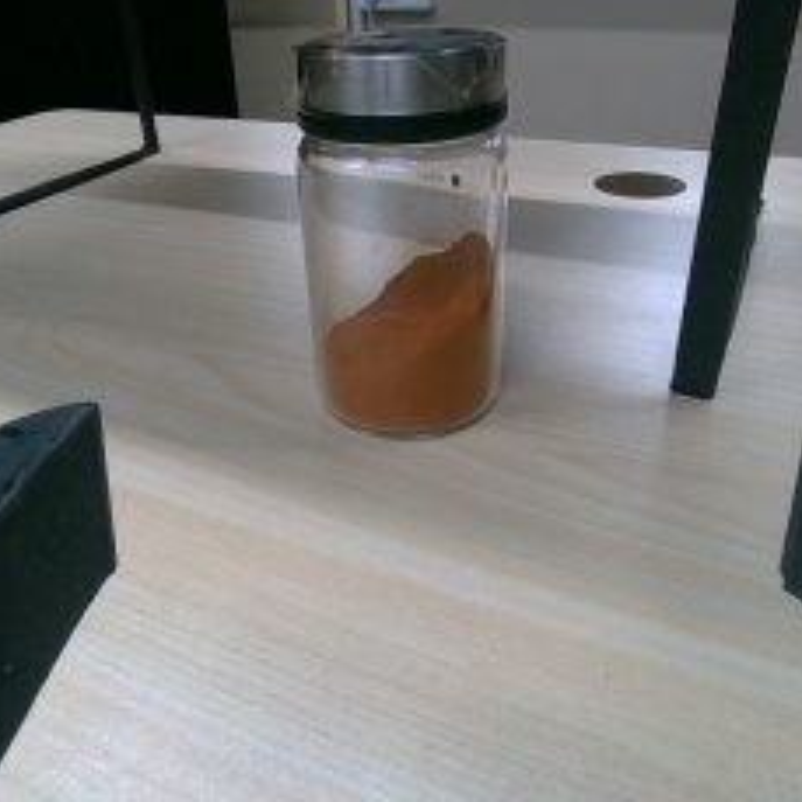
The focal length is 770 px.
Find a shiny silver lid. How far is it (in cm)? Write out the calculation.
Position in the image: (397, 71)
Edge pixels: (299, 71), (502, 71)
Size in the image = 502 − 299 = 203 px
Real size ≈ 5.5 cm
Distance from the camera = focal length × real size ÷ size in the image = 770 × 5.5 ÷ 203 = 20.9 cm
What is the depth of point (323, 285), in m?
0.235
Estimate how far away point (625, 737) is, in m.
0.157
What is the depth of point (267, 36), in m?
1.802
